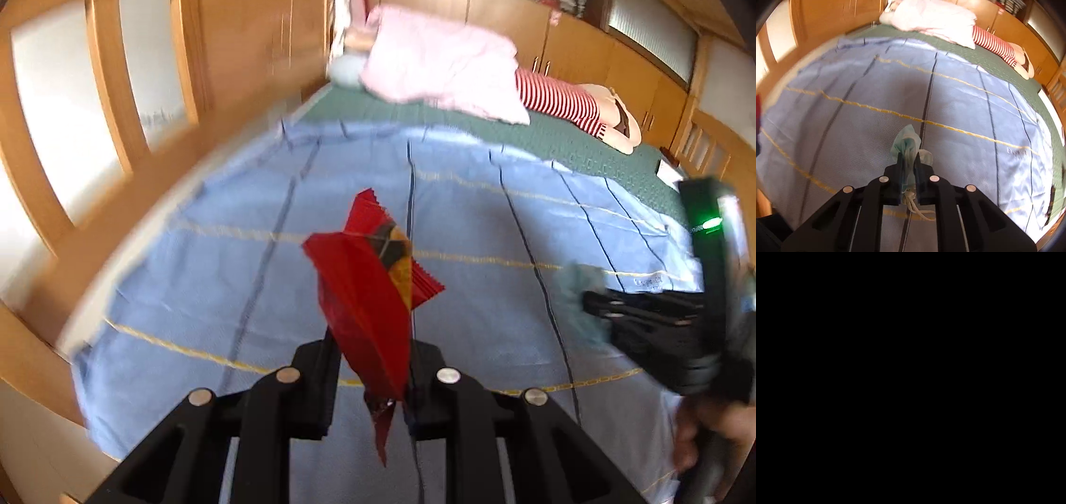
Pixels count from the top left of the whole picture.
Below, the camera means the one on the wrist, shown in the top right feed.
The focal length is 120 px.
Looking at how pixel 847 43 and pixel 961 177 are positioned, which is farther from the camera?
pixel 847 43

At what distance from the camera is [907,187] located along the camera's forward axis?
0.111 meters

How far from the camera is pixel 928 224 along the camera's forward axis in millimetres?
120

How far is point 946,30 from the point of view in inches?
17.36

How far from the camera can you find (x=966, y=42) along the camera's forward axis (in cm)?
47.1

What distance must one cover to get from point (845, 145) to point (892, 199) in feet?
0.439

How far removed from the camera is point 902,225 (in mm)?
117

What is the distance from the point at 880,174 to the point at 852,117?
108 mm

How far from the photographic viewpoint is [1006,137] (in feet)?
0.677

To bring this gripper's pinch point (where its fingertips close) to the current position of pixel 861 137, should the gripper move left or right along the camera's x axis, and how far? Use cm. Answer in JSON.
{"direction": "left", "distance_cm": 7.5}

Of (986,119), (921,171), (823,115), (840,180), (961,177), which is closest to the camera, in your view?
(921,171)

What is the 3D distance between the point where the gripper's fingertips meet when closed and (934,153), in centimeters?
6.0

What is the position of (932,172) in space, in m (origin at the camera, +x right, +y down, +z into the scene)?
(0.018, 0.037, 0.089)

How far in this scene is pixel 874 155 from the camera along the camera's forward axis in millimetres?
163

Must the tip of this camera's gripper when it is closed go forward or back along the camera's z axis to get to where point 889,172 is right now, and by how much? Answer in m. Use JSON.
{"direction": "back", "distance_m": 0.040}

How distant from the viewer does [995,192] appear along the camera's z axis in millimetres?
145

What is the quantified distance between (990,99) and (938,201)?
1.017ft

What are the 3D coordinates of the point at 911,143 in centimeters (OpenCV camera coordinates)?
(0.2, 1.7, 12.1)

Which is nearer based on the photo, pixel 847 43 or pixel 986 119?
pixel 986 119

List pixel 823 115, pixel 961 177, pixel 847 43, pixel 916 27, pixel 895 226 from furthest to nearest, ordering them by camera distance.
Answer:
pixel 916 27 > pixel 847 43 > pixel 823 115 > pixel 961 177 > pixel 895 226

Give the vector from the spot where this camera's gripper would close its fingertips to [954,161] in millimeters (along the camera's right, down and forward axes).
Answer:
(69, 19, 42)

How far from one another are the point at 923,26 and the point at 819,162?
68.5cm

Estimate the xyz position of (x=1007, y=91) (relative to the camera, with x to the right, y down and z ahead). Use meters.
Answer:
(0.360, -0.128, 0.311)

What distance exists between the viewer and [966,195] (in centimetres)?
6.0

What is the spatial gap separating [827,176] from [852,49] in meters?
0.404

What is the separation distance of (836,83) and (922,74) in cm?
20.6
